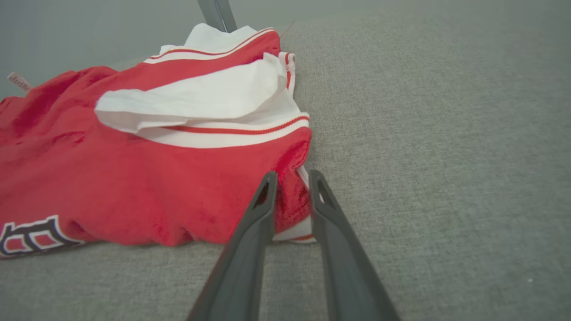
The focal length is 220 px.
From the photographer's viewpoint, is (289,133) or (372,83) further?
(372,83)

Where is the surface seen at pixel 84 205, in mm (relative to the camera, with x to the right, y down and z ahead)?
(-110, 26, 117)

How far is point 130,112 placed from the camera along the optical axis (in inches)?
4.91

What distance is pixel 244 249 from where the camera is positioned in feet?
0.210

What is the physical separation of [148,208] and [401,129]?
6.09 inches

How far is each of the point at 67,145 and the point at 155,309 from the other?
144mm

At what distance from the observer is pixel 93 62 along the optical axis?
642 millimetres

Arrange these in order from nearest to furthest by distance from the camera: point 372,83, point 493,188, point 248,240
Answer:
point 248,240
point 493,188
point 372,83

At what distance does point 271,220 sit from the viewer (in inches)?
3.01

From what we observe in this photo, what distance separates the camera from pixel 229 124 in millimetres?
135

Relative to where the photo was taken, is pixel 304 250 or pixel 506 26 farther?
pixel 506 26

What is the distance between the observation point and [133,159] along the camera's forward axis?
5.28 inches

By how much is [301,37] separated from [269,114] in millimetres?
165

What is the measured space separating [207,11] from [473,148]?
2.152ft

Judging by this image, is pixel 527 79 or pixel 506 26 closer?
pixel 527 79

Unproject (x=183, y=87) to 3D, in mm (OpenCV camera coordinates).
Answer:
(-73, -51, 155)

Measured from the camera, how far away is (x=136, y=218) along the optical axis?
0.112 m

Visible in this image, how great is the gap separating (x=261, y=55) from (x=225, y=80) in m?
0.063

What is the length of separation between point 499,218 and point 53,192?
0.807 feet

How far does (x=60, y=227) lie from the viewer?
110 mm

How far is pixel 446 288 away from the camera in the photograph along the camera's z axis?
88mm

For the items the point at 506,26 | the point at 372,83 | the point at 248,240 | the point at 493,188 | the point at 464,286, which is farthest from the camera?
the point at 506,26

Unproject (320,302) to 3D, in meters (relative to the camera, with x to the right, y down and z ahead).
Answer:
(0.015, 0.061, 0.092)
